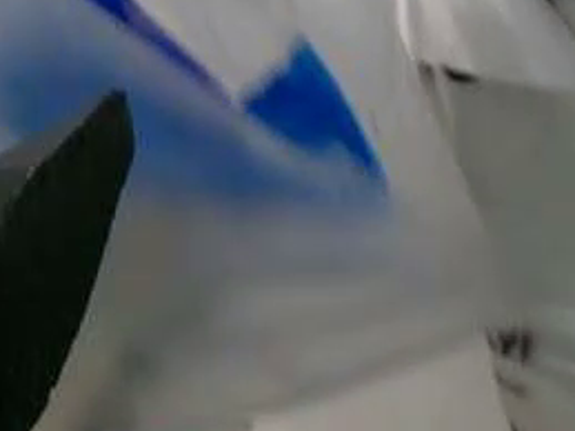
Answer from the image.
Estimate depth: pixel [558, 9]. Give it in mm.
Somewhere near 363 millimeters.

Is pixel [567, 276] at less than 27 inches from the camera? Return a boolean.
True

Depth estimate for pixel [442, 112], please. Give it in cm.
The depth is 40.2 centimeters.

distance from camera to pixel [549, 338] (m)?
The depth is 0.409 meters.

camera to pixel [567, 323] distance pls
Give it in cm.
It's roughly 40.0 centimeters from the lens.

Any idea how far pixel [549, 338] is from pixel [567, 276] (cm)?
The distance is about 3.2 centimeters.

